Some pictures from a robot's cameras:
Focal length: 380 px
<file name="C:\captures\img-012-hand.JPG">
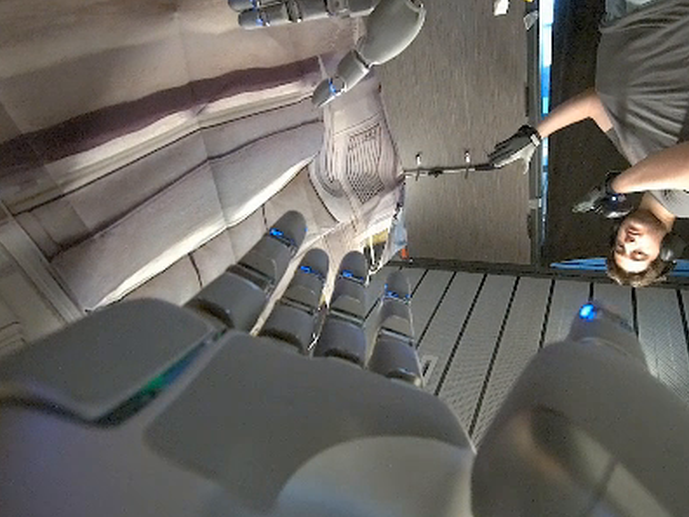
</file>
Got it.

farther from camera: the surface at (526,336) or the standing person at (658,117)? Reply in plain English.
It would be the surface at (526,336).
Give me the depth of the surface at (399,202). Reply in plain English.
1.30 m from the camera.
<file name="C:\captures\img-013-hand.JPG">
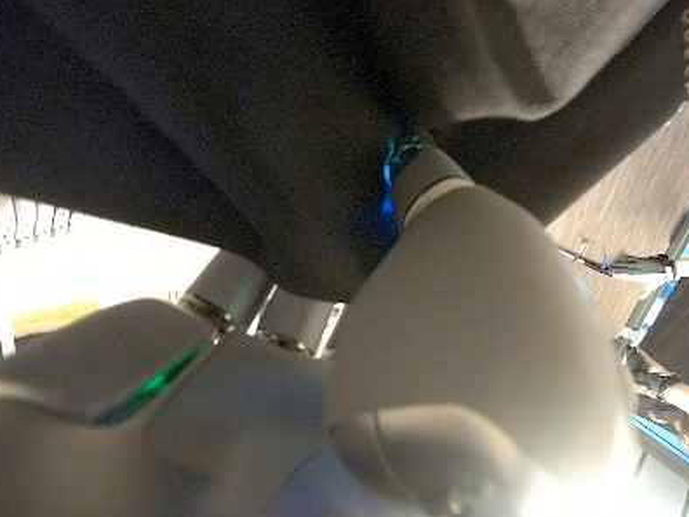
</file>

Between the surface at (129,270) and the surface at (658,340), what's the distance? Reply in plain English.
Approximately 2.27 m.
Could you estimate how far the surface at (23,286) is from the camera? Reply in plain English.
Close to 0.44 m.
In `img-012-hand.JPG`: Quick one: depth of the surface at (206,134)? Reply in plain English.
Depth: 0.69 m.
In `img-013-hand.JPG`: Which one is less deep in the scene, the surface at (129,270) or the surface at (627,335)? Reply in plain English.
Going with the surface at (129,270).
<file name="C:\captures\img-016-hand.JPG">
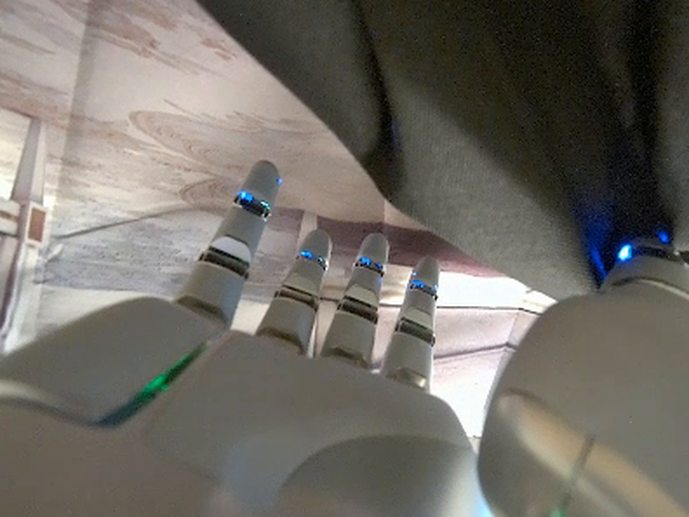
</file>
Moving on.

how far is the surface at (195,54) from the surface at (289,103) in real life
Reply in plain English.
It's about 0.08 m.
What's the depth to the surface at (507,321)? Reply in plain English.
The surface at (507,321) sits about 0.44 m away.
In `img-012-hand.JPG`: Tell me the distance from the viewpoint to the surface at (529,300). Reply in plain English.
2.17 m.
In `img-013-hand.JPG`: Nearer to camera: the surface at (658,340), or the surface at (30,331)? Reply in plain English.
The surface at (30,331), it seems.
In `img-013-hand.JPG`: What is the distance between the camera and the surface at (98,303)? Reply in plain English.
It's about 0.53 m away.
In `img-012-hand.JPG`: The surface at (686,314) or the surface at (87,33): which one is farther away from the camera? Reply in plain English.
The more distant is the surface at (686,314).
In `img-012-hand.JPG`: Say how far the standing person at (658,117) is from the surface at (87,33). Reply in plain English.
1.38 m
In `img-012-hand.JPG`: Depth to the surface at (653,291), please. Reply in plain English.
1.92 m.
